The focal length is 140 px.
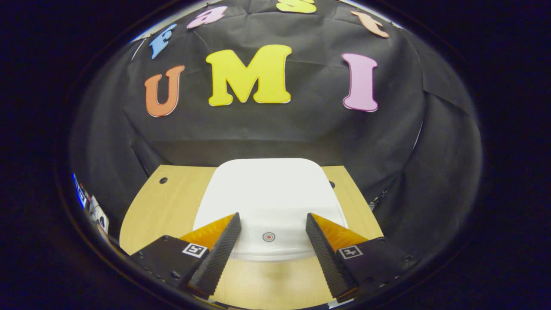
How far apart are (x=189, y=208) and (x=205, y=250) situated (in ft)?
1.743

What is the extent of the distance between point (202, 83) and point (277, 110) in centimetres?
35.8

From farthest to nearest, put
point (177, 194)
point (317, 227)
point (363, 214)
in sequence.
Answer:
point (177, 194), point (363, 214), point (317, 227)

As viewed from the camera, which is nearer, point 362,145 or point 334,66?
point 334,66

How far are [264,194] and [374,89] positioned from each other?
0.597 metres

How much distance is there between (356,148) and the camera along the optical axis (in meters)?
0.604

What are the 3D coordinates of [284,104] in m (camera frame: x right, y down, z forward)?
(0.028, -0.244, 0.499)

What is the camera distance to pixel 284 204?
182mm

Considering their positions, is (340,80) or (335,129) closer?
(340,80)

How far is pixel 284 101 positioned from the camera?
49.0 centimetres

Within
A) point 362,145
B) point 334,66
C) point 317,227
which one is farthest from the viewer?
point 362,145

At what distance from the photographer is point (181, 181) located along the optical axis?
0.583 meters

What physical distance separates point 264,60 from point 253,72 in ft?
0.235

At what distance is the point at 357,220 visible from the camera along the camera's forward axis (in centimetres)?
42.6

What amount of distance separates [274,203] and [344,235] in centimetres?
11.2

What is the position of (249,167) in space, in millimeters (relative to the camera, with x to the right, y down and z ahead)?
(-51, 17, 253)

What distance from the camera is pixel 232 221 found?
12.9 cm

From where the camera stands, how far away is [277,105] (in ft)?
1.650

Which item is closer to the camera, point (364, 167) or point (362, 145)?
point (362, 145)

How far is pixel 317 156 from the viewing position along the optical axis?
0.662m

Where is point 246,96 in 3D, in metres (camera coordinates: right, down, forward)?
(-0.123, -0.284, 0.479)

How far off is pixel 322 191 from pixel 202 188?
55.7 cm

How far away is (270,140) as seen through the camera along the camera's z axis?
23.32 inches
